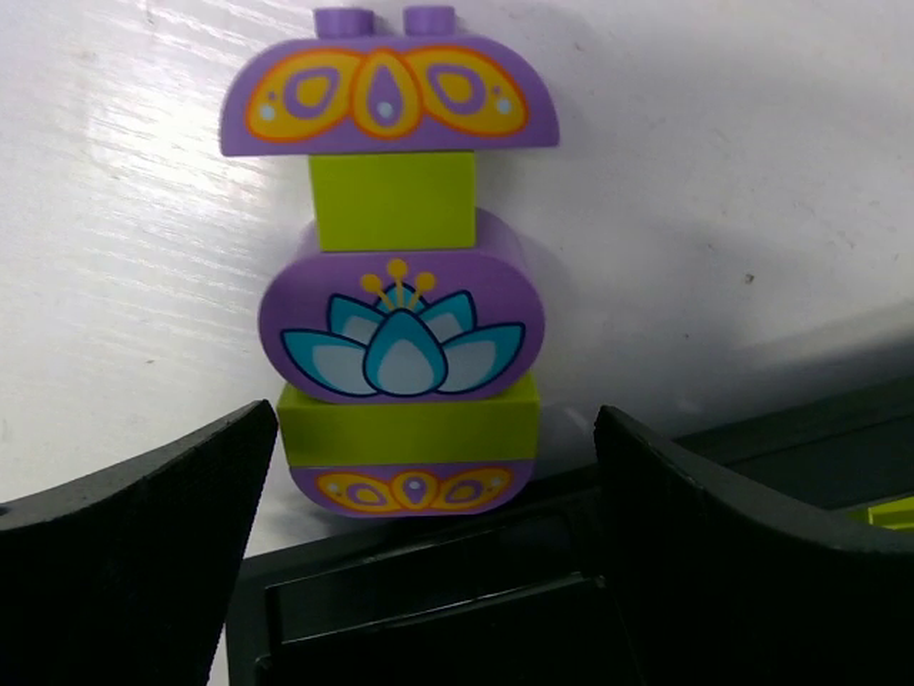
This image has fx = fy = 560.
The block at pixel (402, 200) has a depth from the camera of 10.8 cm.
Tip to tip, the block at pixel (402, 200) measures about 3.1 cm.
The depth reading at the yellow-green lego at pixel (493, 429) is 13.7 cm.
